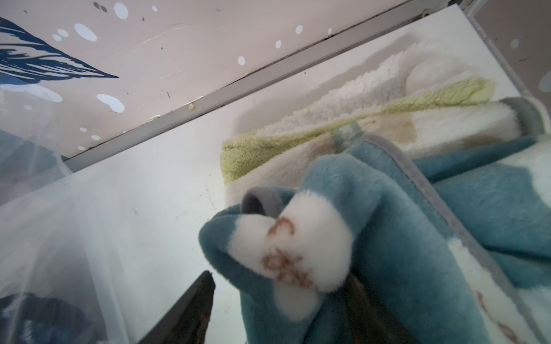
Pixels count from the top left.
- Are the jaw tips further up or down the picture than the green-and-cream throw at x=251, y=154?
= down
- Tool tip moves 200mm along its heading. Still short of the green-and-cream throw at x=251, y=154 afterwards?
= no
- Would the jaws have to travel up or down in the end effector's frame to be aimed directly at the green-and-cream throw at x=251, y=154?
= up
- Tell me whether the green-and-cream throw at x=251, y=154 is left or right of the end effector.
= left
